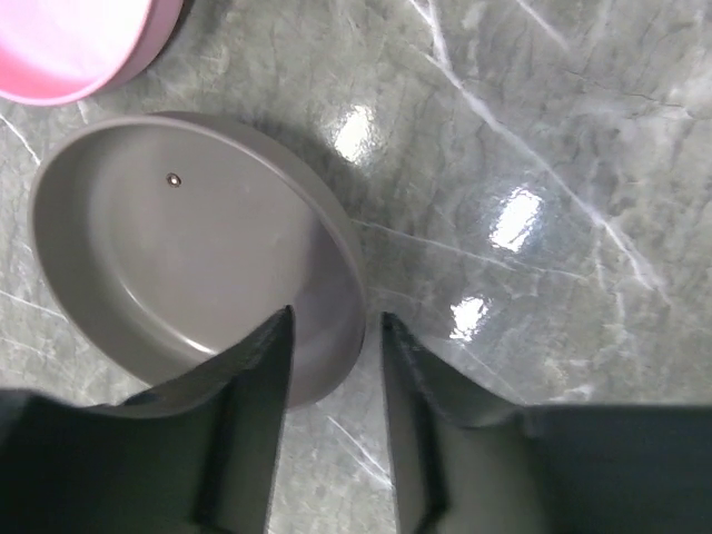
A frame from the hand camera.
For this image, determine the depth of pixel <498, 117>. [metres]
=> 0.143 metres
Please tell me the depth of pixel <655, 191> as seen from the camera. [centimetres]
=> 14.3 centimetres
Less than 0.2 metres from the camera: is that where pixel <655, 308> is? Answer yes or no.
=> Yes
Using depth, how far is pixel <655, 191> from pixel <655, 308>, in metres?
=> 0.042 metres
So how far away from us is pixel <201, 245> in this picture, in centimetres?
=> 16.6 centimetres
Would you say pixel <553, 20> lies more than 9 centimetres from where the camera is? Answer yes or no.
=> Yes
